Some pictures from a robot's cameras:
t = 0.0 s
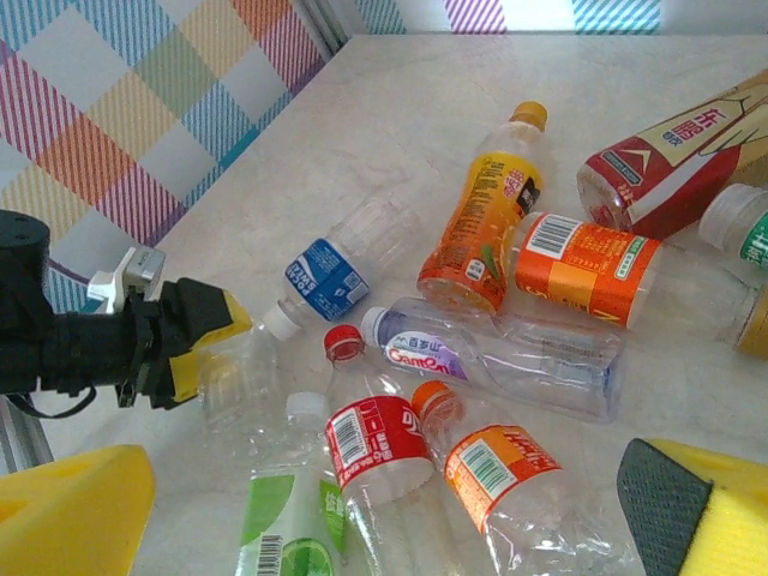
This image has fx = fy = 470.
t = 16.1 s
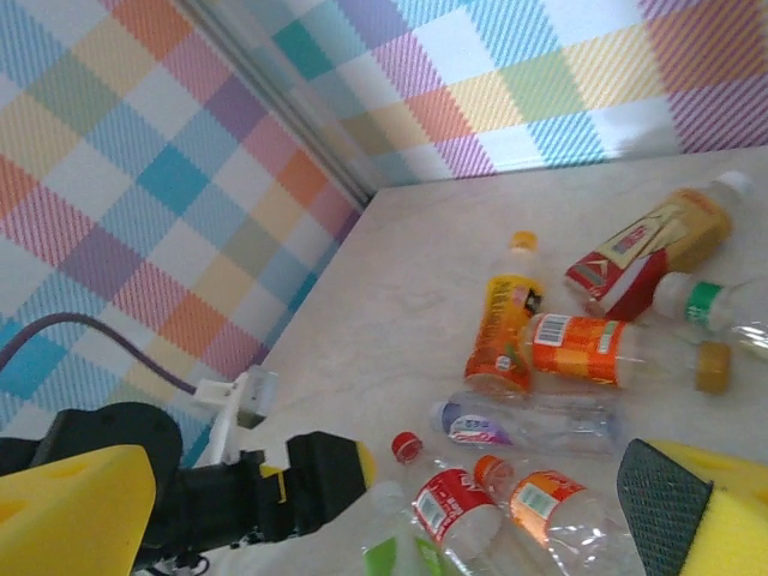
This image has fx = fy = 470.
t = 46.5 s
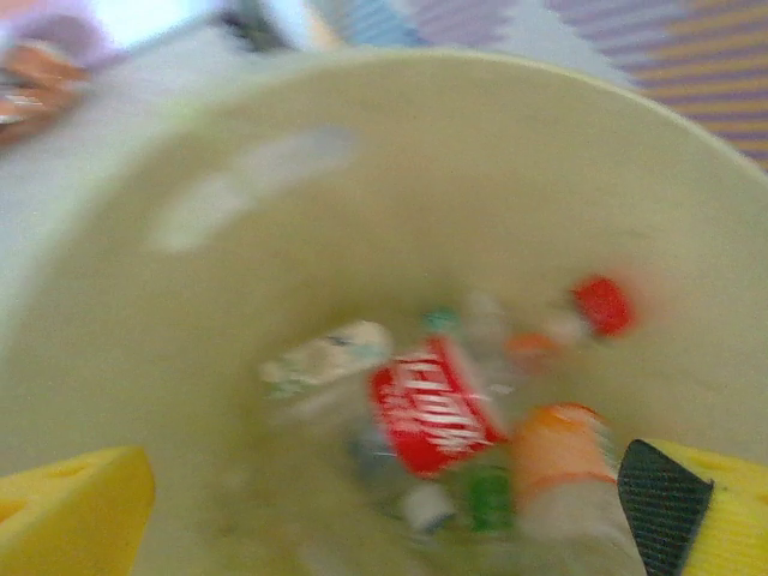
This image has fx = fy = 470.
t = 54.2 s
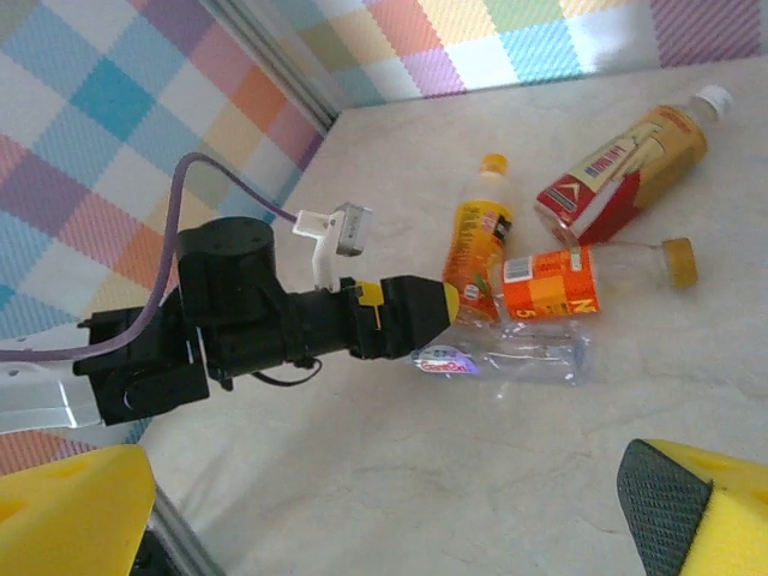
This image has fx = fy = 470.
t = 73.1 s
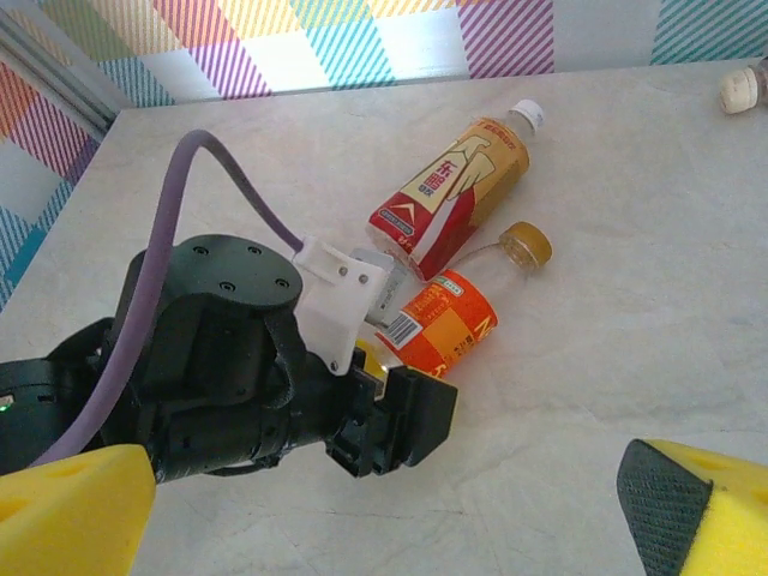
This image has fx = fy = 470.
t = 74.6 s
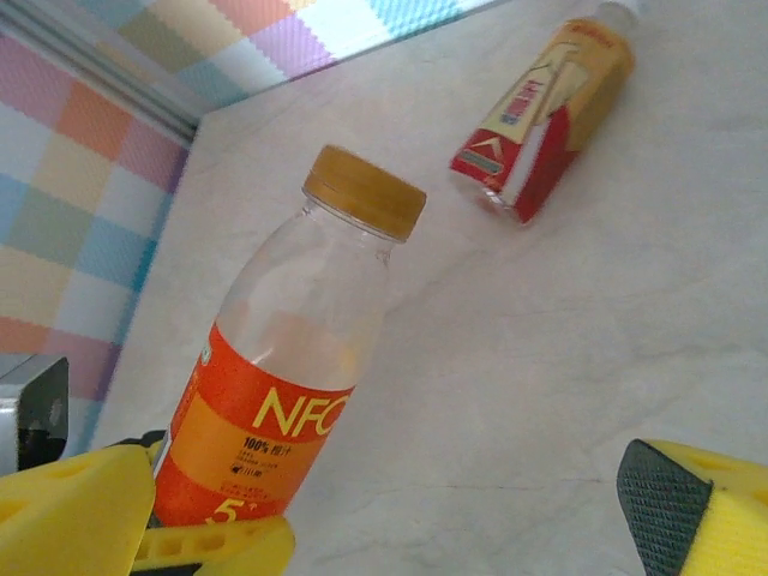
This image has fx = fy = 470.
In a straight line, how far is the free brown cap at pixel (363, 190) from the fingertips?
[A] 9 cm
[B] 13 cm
A
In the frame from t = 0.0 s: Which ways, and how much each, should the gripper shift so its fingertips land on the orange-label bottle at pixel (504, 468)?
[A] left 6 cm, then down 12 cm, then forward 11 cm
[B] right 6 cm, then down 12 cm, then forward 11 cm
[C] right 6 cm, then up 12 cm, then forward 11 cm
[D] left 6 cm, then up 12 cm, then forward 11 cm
B
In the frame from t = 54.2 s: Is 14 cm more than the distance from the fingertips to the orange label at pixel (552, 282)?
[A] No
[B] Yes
A
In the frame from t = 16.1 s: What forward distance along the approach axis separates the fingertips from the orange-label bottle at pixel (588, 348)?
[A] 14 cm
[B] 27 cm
B
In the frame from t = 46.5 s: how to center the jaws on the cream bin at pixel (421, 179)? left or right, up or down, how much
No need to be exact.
right 2 cm, then up 2 cm
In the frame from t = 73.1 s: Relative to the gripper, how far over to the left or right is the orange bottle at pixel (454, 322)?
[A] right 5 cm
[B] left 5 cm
A
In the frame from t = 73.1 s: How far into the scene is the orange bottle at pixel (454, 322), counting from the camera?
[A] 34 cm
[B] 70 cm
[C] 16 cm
A
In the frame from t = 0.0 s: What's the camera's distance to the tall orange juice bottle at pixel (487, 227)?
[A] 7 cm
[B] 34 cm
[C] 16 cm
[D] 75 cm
B
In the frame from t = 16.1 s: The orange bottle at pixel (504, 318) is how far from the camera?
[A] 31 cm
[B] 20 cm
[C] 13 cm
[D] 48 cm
D
